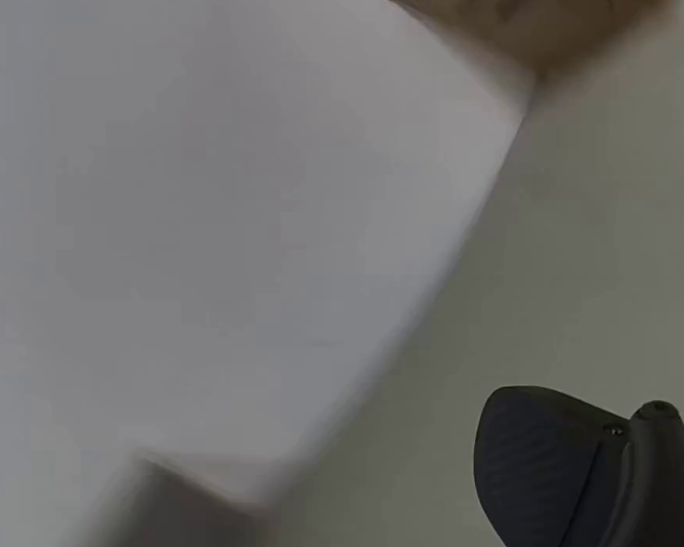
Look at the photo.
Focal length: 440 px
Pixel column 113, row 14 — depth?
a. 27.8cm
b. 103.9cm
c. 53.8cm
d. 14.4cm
b
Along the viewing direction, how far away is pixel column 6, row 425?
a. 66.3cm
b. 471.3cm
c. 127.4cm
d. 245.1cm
c
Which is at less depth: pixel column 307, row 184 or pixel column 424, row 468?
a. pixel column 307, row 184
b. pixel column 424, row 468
b
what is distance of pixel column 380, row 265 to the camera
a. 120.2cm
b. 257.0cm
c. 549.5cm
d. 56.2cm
a
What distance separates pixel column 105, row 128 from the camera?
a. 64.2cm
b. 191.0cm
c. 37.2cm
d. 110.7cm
d
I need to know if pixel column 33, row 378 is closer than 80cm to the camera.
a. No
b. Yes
a
